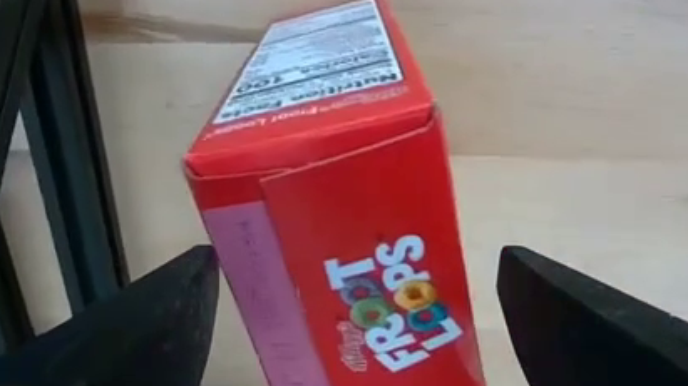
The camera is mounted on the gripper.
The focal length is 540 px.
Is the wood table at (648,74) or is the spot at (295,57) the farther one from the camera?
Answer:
The wood table at (648,74)
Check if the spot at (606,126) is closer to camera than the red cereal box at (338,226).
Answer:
Nope
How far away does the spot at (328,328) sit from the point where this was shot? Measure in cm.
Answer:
Around 10.4 cm
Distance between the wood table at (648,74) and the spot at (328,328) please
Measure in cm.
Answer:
Around 17.5 cm
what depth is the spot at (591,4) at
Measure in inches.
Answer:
Around 7.8 in
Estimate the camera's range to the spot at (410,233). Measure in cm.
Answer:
Around 9.4 cm
